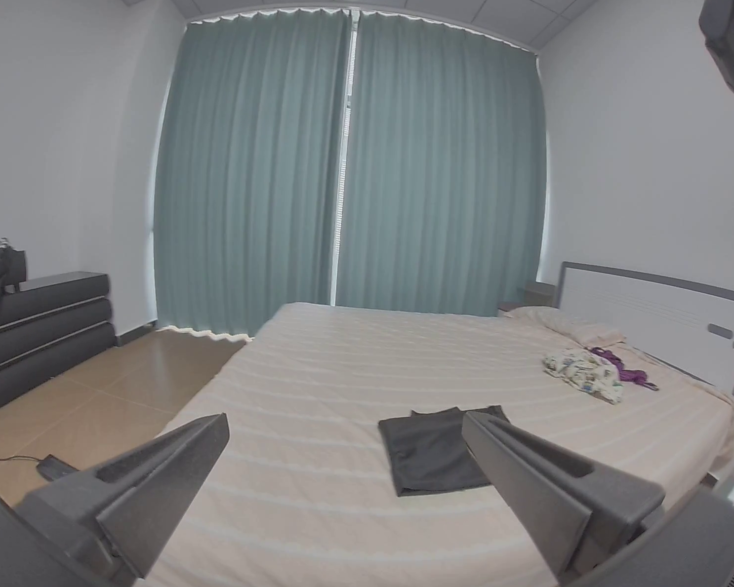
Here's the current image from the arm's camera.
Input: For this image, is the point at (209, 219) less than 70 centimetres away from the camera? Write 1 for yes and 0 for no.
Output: 0
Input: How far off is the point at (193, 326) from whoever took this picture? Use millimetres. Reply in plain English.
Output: The distance from the camera to the point at (193, 326) is 1926 millimetres.
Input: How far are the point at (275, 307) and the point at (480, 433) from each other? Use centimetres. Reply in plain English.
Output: The vector from the point at (275, 307) to the point at (480, 433) has a length of 201.2 centimetres.
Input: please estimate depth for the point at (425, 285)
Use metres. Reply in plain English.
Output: Measured from the camera, the point at (425, 285) is 1.997 metres away.
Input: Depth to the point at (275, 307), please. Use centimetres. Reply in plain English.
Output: The depth of the point at (275, 307) is 194.2 centimetres.
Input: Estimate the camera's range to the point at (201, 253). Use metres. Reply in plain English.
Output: Seen from the camera, the point at (201, 253) lies at a depth of 1.789 metres.
